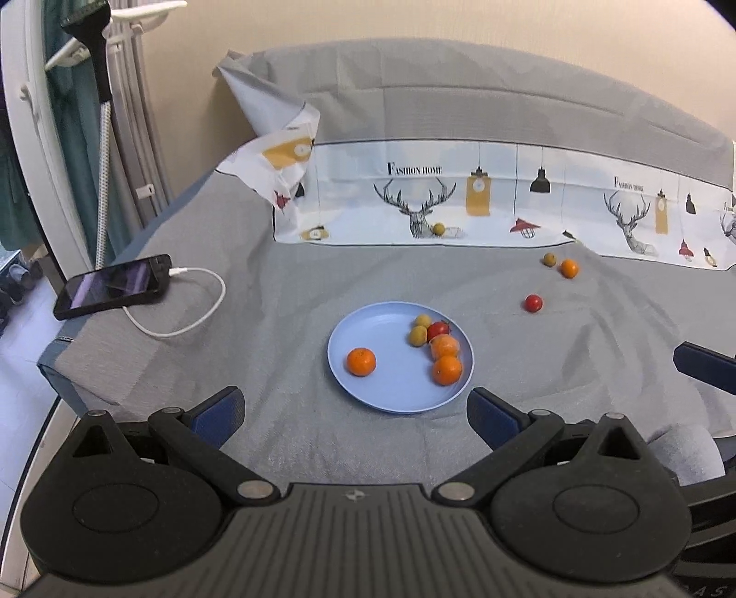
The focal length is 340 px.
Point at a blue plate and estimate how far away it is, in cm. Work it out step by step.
Location: (399, 385)
Edges: (328, 357), (473, 357)
Size in pixels = 473 - 328 = 145 px
Actual size ≈ 19.4 cm
Depth = focal length × actual size / size in pixels = 340 × 19.4 / 145 = 45.5 cm
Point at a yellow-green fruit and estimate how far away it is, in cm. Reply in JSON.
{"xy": [417, 337], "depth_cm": 47.2}
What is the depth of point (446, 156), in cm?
70.8
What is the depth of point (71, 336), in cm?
26.4
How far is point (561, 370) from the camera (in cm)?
43.0
